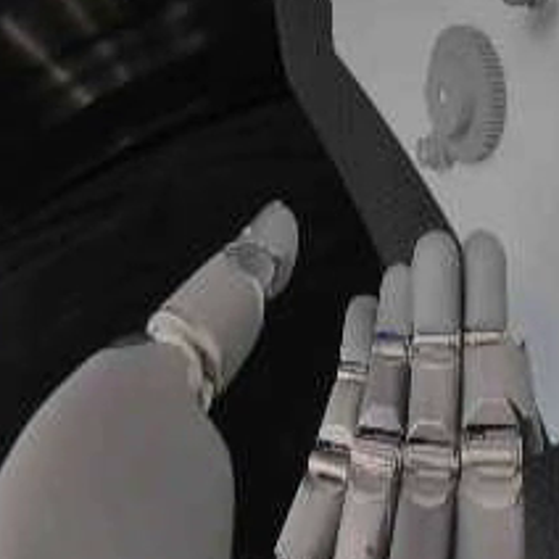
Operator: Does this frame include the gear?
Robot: Yes
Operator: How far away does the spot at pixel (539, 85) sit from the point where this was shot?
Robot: About 13.1 cm
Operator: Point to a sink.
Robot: Sink not visible
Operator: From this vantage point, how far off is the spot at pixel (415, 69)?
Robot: About 24.1 cm
